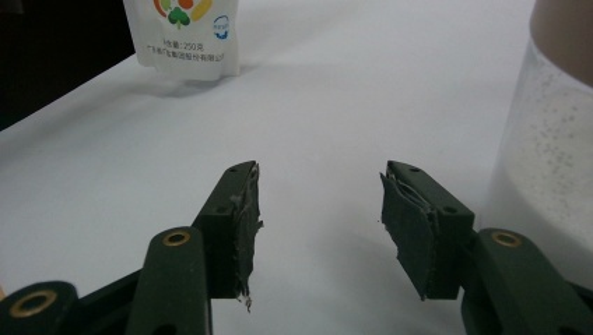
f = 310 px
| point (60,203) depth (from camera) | 20.2 cm |
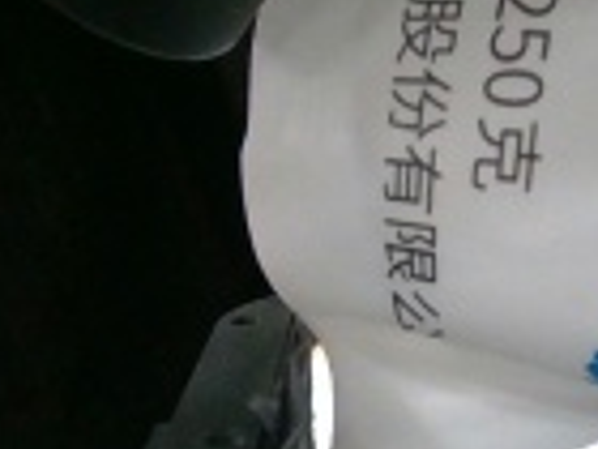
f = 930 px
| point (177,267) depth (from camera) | 119.5 cm |
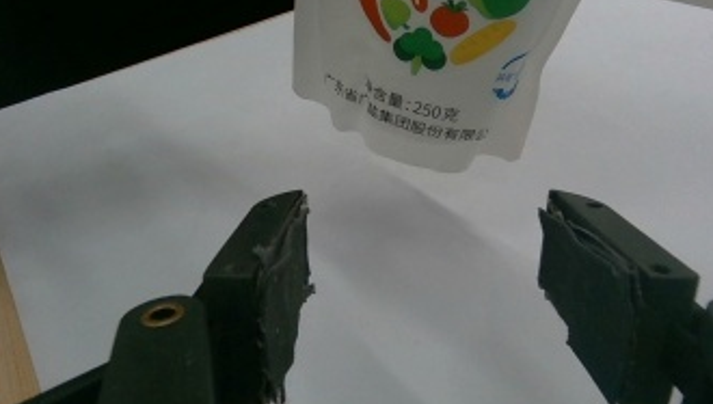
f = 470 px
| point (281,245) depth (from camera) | 8.4 cm |
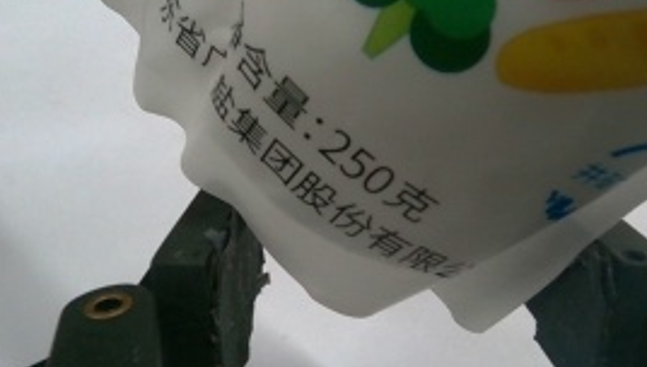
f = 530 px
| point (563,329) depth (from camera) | 8.3 cm |
